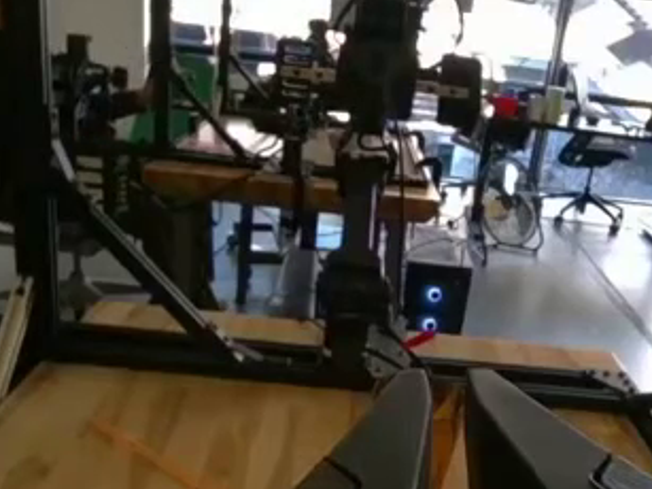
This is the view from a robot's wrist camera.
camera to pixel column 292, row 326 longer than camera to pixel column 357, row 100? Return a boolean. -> true
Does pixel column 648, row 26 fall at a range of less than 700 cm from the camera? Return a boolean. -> true
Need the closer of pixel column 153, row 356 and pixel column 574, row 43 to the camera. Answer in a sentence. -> Of pixel column 153, row 356 and pixel column 574, row 43, the camera is closer to pixel column 153, row 356.
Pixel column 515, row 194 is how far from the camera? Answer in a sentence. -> In camera coordinates, pixel column 515, row 194 has a depth of 406.9 cm.
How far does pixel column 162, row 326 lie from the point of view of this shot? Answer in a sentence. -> The distance from the camera to pixel column 162, row 326 is 92.4 cm.
